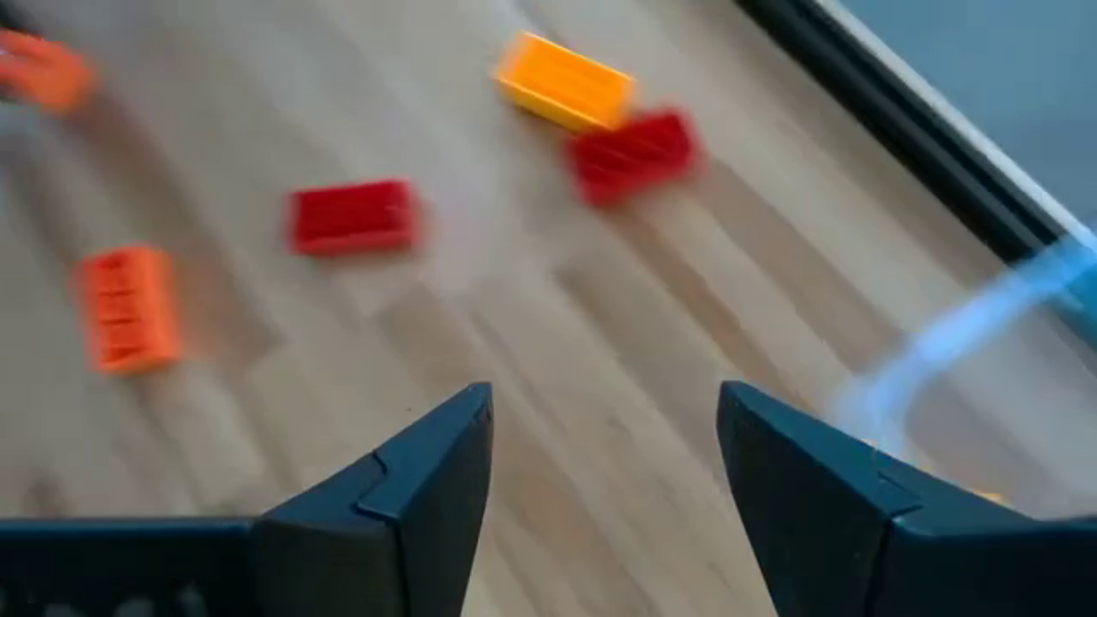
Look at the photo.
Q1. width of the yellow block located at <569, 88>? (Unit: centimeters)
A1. 3.7

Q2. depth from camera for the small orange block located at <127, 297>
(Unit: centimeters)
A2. 29.5

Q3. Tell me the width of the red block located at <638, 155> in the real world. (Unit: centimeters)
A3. 3.3

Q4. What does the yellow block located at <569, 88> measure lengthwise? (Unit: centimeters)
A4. 7.2

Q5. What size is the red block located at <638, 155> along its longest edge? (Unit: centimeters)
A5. 6.2

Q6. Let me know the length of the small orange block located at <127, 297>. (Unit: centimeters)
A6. 6.5

